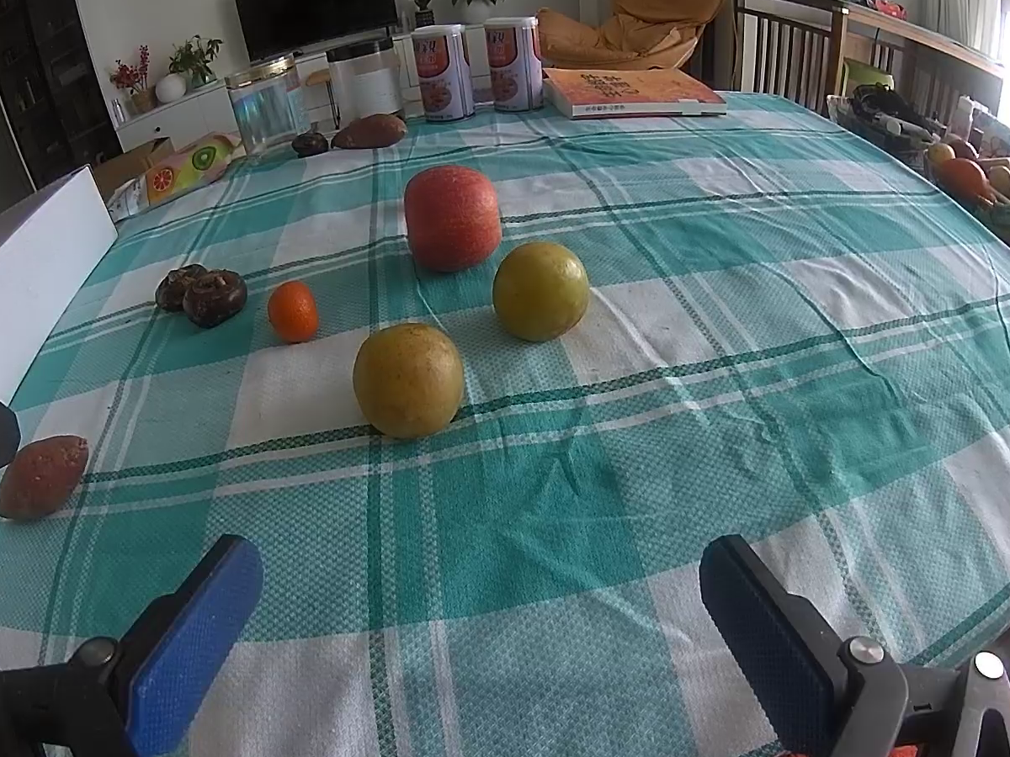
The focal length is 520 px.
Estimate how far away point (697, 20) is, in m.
1.684
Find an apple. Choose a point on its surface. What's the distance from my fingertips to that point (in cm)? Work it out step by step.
Where the fingertips would meet: pixel (483, 532), depth ≈ 12.9 cm
Apple: pixel (452, 217), depth ≈ 28.4 cm
Forward = object depth − fingertip depth = 28.4 − 12.9 = 15.5 cm
Right of the fingertips ≈ -1.6 cm
Down from the fingertips ≈ -13.5 cm
Straight-line distance = √(forward² + right² + down²) = √(15.5² + (-1.6)² + (-13.5)²) = 20.6 cm
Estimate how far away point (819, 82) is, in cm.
141.8
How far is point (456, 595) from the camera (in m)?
0.175
